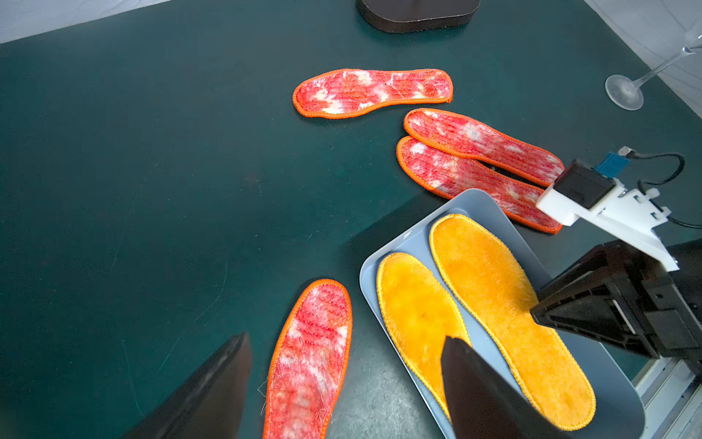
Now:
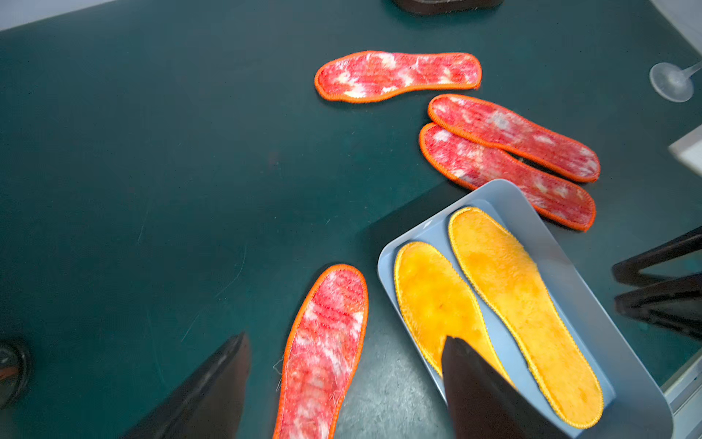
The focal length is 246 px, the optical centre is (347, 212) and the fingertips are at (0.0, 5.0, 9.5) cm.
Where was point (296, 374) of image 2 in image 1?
[281, 395]
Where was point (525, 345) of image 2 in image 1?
[507, 351]
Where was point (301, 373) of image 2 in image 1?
[286, 393]
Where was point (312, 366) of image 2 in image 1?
[297, 385]
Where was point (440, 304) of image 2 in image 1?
[422, 313]
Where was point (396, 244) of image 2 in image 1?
[378, 256]
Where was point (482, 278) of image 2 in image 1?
[462, 286]
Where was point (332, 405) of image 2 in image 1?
[319, 424]
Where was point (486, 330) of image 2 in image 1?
[468, 336]
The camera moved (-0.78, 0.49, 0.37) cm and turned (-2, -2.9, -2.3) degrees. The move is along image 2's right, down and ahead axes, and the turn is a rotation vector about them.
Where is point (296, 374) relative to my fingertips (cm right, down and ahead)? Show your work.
Same point in image 1: (281, 395)
Lens distortion: small
Corrected for the turn = (281, 395) rotated by (2, 2.9, 2.3) degrees = (289, 377)
Shift in x = 289 - 296 = -7 px, too small to triangulate
Estimated depth ≈ 23.7 cm
Right of the camera ≈ -4.9 cm
Down from the camera ≈ 14.6 cm
From the fingertips = (right, down, depth) - fingertips = (-4.9, 14.6, 23.7) - (0.0, 5.0, 9.5) = (-4.9, 9.6, 14.2) cm
Would closing now pinch that exact spot? no
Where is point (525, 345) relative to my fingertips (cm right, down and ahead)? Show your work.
Same point in image 1: (507, 351)
Lens distortion: small
Corrected for the turn = (507, 351) rotated by (2, 2.9, 2.3) degrees = (516, 351)
Shift in x = 516 - 525 = -9 px, too small to triangulate
Estimated depth ≈ 25.8 cm
Right of the camera ≈ 18.8 cm
Down from the camera ≈ 13.1 cm
From the fingertips = (right, down, depth) - fingertips = (18.8, 13.1, 25.8) - (0.0, 5.0, 9.5) = (18.8, 8.1, 16.3) cm
Would closing now pinch that exact spot? no
